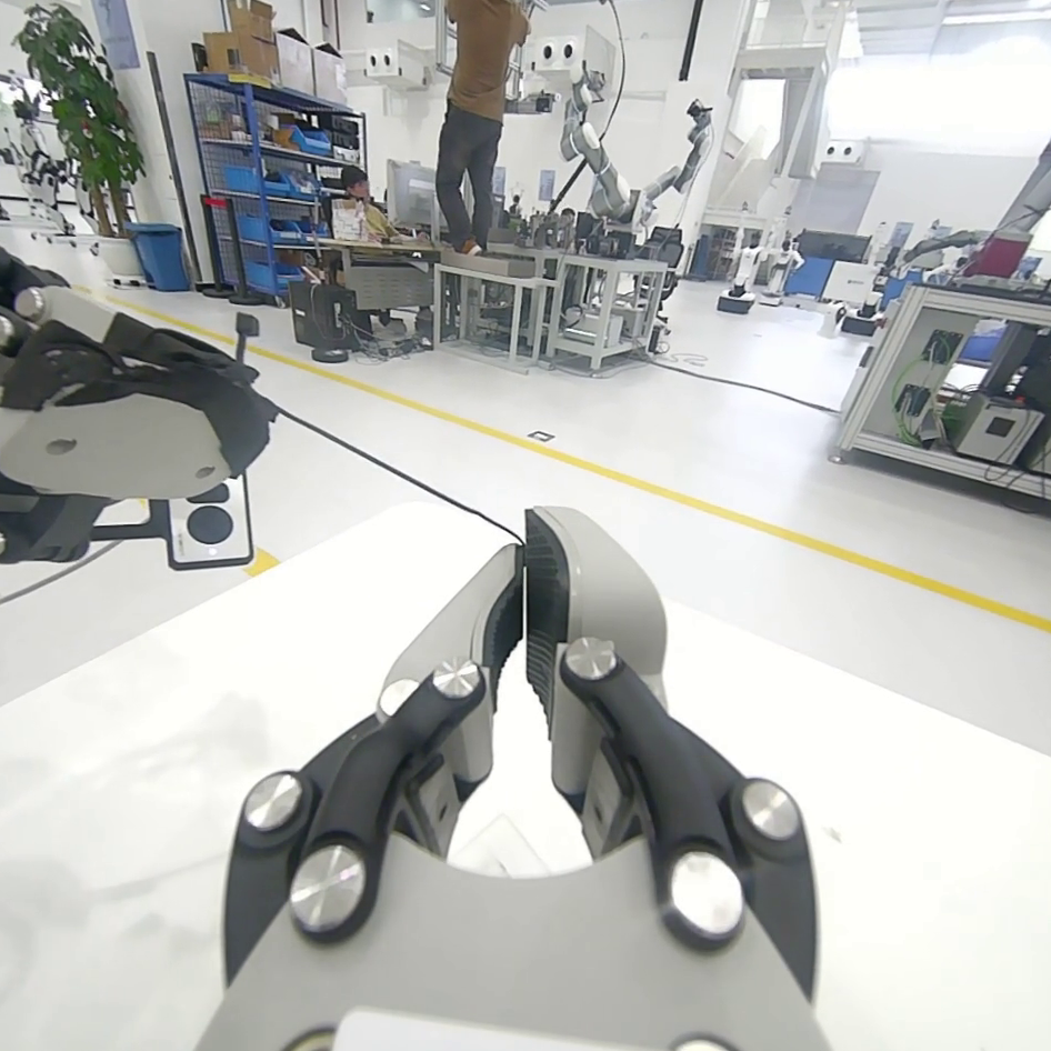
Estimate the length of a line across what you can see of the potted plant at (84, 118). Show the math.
True span ≈ 54.8 cm
Endpoints: (57, 130), (122, 102)
Span in the image = √((122 - 57)² + (130 - 102)²) = 71 px
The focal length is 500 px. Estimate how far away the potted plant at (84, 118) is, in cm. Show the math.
Depth = focal length · true span / span in the image = 500 · 54.8 / 71 = 385.9 cm
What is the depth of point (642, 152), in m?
5.06
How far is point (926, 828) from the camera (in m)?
0.35
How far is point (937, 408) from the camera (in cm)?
261.8
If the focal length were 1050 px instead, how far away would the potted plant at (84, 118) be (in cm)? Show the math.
Depth = focal length · true span / span in the image = 1050 · 54.8 / 71 = 810.4 cm
